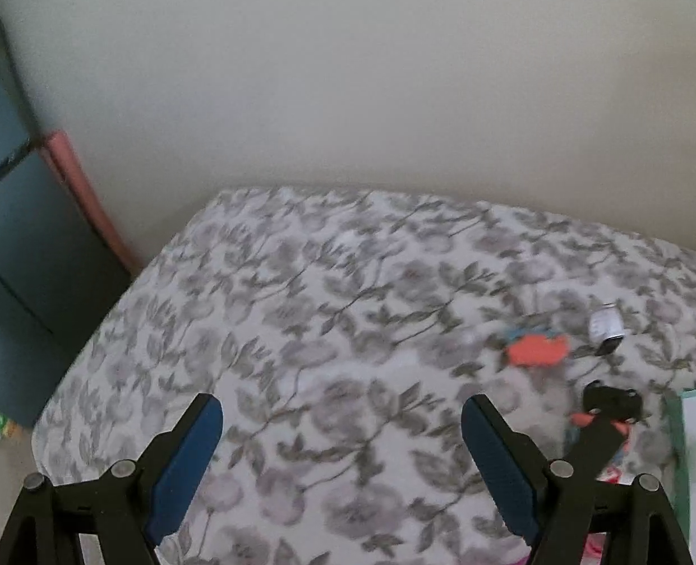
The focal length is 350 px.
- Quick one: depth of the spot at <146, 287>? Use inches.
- Around 22.1in.
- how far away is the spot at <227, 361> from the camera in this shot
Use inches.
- Around 16.1in.
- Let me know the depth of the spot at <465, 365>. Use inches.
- Around 13.4in.
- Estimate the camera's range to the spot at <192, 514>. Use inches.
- Around 10.7in.
